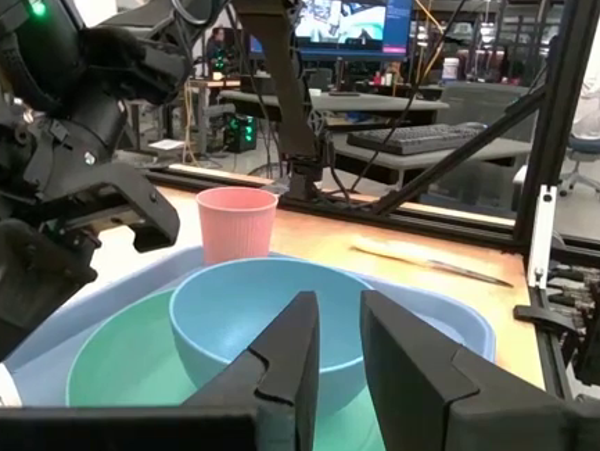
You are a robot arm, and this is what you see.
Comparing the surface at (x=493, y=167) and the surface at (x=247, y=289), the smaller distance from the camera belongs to the surface at (x=247, y=289).
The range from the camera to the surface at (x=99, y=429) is 4 cm.
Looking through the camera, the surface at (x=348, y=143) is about 105 cm away.
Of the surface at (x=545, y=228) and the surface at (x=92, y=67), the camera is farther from the surface at (x=545, y=228).
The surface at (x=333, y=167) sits 80 cm from the camera.
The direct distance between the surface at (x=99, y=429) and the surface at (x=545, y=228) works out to 66 cm.
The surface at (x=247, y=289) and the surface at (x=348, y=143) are 75 cm apart.
